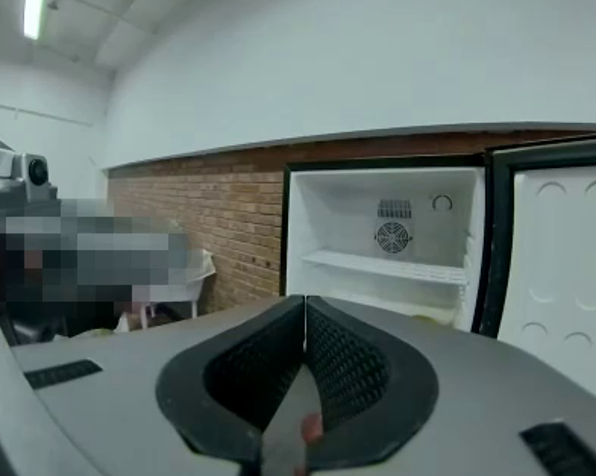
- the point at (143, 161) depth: 1.955 m
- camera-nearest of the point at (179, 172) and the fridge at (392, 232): The fridge at (392, 232)
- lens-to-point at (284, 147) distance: 1.163 m
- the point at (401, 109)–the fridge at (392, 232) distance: 0.494 m
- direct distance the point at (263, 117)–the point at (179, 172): 1.081 m
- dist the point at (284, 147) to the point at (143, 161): 1.679 m
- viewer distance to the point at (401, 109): 0.711 m
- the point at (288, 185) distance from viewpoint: 0.516 m
